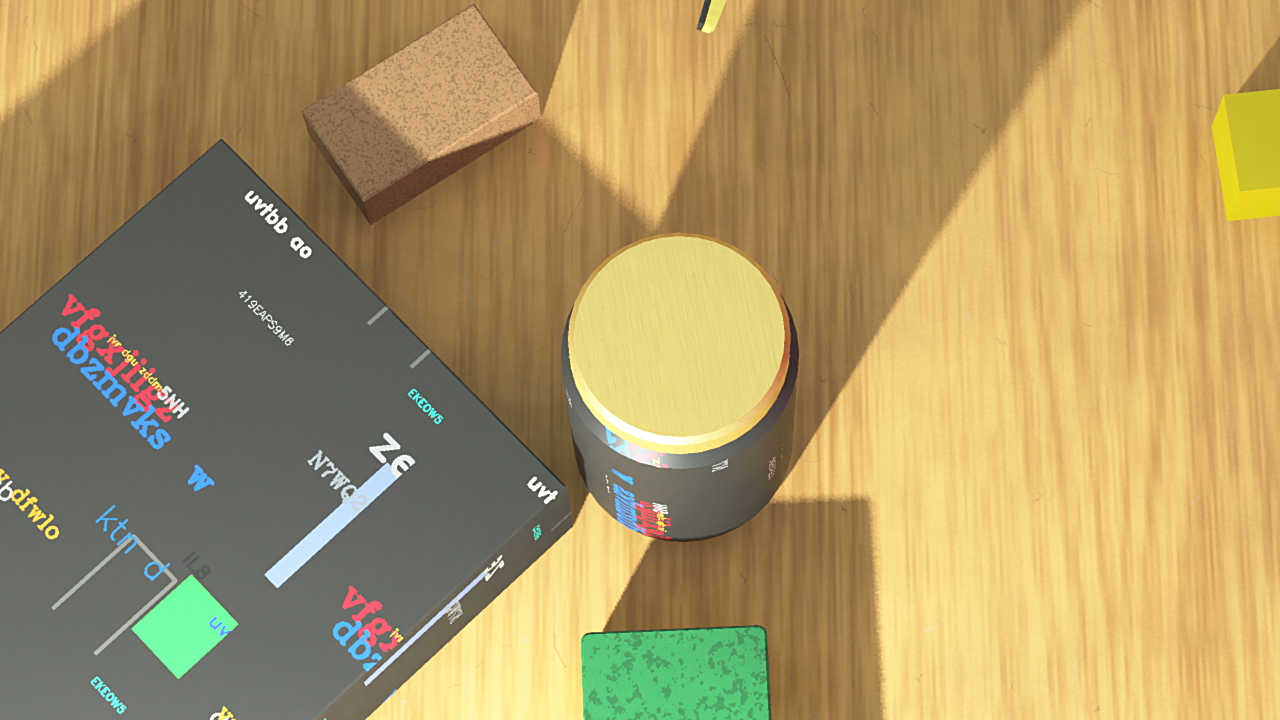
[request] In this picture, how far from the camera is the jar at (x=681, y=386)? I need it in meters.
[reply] Around 1.12 meters.
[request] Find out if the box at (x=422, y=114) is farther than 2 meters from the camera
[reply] no
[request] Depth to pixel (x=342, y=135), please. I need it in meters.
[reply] It's 1.25 meters away.
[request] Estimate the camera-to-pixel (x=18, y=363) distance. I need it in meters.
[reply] That's 1.20 meters.
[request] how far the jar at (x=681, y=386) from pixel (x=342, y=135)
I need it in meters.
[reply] ~0.20 meters
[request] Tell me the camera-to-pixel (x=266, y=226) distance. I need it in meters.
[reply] 1.21 meters or so.
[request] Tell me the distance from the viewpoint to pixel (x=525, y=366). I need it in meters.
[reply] Maybe 1.25 meters.
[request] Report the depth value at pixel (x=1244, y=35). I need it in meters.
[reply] I'd say 1.29 meters.
